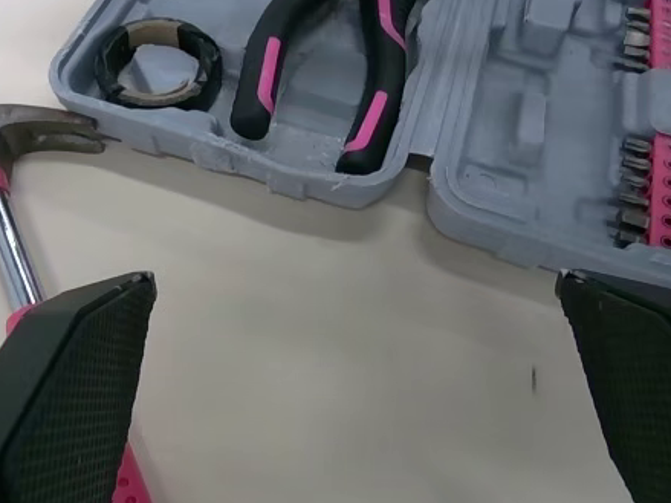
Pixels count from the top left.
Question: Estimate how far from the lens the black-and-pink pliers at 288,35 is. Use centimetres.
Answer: 21.0cm

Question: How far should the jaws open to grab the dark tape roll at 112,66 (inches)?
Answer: 1.7in

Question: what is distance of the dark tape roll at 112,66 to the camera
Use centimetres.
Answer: 20.6cm

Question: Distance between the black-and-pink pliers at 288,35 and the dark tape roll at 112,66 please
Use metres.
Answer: 0.062m

